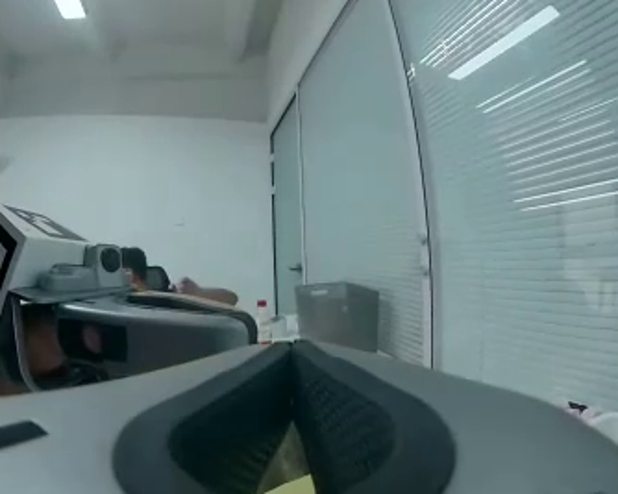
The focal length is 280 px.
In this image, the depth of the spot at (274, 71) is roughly 2.38m.
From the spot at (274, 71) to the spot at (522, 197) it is 2.58m.
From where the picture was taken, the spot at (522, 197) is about 0.54m away.
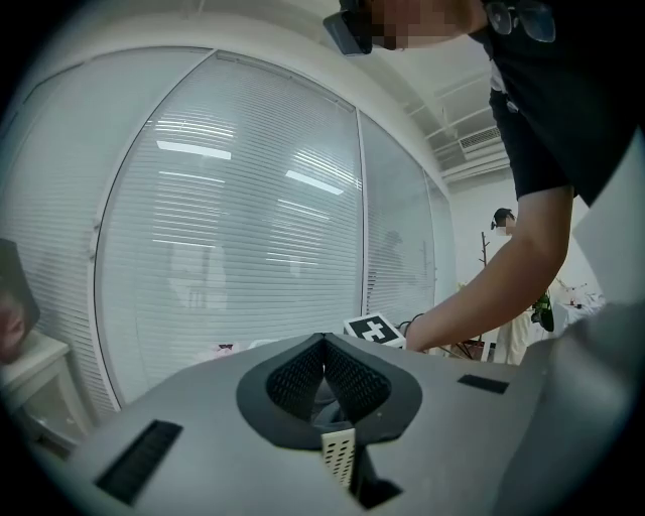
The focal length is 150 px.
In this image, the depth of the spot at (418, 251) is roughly 1.15m.
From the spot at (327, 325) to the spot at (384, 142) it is 1.41m.
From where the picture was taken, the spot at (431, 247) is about 1.33m away.
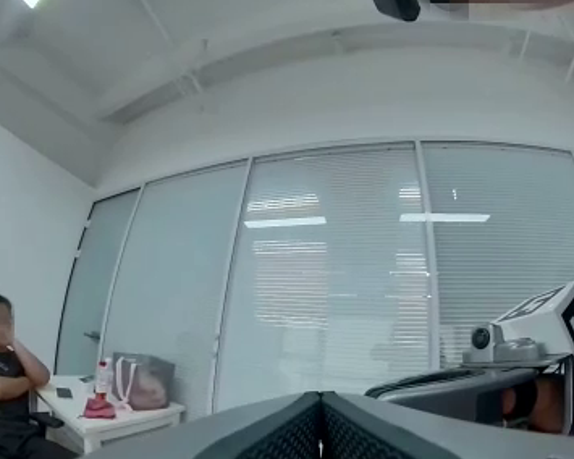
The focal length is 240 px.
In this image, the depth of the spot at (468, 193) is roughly 1.11m.
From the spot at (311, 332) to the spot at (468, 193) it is 1.11m.
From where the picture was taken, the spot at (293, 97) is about 1.88m away.
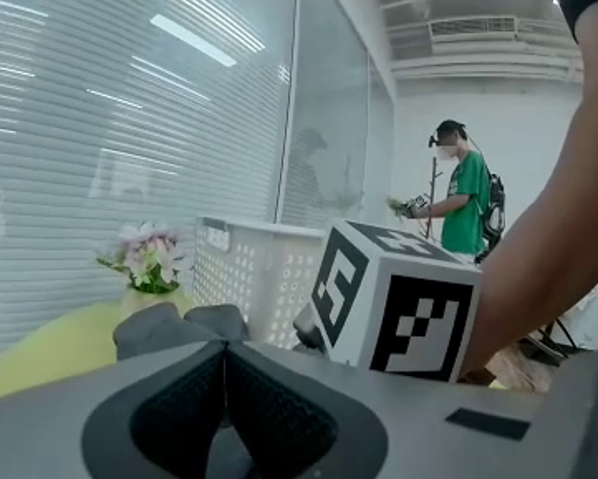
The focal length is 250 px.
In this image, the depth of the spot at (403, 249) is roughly 0.12m.
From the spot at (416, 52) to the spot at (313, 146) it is 2.51m.
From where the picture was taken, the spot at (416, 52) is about 2.46m away.
